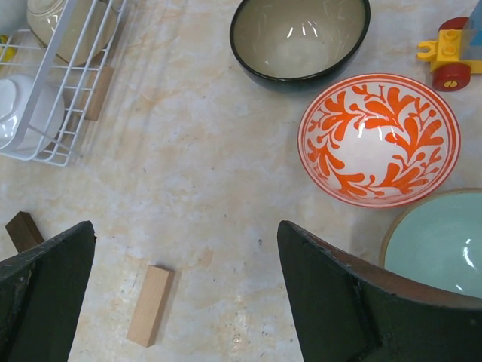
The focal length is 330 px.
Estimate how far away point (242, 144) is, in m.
0.354
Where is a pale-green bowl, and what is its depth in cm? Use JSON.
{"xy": [455, 241], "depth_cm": 24.2}
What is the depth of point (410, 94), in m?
0.264
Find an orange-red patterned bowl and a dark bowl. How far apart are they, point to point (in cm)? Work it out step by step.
Orange-red patterned bowl: pixel (379, 139), depth ≈ 29.6 cm
Dark bowl: pixel (300, 38), depth ≈ 34.3 cm
Gap across the image ≈ 12.6 cm
Depth gap = 34.3 − 29.6 = 4.7 cm
Total distance = √(gap across the image² + depth gap²) = √(12.6² + 4.7²) = 13.4 cm
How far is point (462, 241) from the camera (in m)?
0.240
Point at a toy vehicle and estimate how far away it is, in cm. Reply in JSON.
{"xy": [470, 45], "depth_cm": 26.4}
